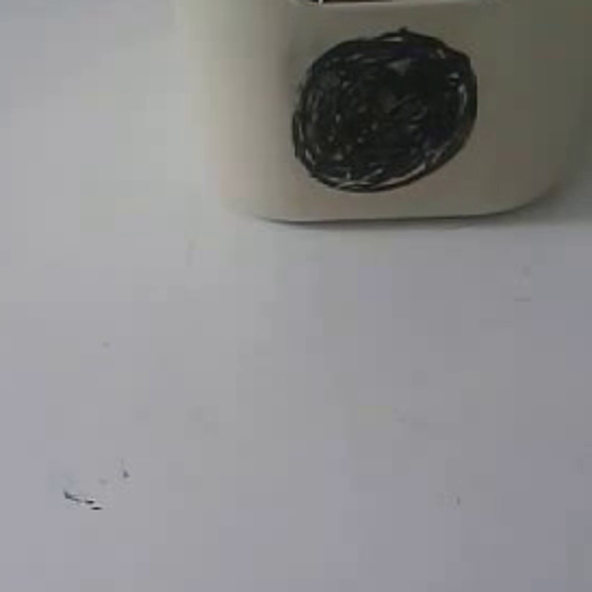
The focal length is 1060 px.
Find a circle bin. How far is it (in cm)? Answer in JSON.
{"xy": [393, 150], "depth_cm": 37.4}
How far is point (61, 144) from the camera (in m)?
0.466
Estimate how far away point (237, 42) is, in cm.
35.0
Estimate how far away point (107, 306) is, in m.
0.376
